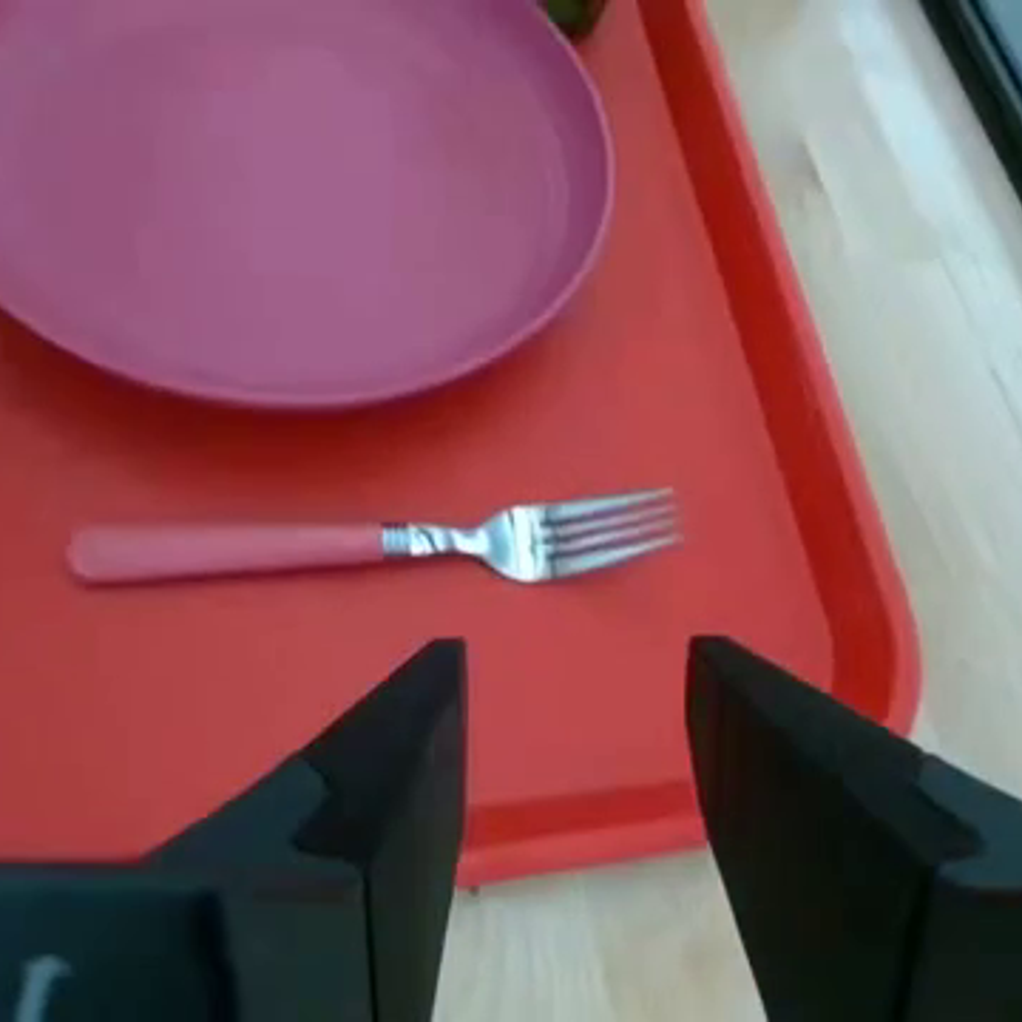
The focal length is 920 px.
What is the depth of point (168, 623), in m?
0.283
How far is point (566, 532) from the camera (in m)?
0.314
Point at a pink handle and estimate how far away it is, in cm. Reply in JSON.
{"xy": [123, 555], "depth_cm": 28.1}
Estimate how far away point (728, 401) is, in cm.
36.3
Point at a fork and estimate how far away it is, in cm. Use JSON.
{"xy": [572, 537], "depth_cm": 31.3}
